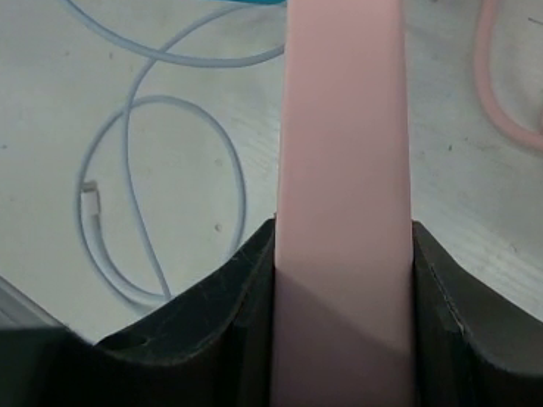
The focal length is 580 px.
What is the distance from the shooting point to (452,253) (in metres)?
0.261

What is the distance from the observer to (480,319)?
0.085 meters

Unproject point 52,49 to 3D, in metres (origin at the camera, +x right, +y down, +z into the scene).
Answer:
(-0.138, -0.098, 0.381)

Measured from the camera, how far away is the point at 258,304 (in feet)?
0.322

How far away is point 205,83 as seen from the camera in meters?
0.323

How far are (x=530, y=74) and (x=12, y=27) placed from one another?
330mm

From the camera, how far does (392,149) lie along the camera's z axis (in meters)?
0.117

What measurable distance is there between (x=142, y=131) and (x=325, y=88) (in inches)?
9.59

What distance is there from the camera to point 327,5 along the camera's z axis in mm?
128

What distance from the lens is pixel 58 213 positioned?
392 mm

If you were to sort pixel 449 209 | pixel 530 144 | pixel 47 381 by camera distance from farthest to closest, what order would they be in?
pixel 449 209, pixel 530 144, pixel 47 381

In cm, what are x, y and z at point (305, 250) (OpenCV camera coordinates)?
(0.7, 0.9, 11.4)

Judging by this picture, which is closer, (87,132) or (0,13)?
(87,132)

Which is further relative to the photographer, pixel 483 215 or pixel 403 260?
pixel 483 215

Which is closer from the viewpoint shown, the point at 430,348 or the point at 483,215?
the point at 430,348

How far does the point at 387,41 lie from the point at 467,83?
14.1 centimetres

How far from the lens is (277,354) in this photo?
10.9cm

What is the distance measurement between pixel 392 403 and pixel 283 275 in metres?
0.031

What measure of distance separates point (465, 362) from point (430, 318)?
25 millimetres

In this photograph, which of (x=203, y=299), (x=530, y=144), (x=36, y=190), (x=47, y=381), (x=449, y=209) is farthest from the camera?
(x=36, y=190)

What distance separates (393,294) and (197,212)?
0.234 m

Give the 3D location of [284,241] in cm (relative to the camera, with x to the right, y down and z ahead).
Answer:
(0.3, 0.7, 11.5)

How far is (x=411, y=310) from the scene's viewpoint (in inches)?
4.29
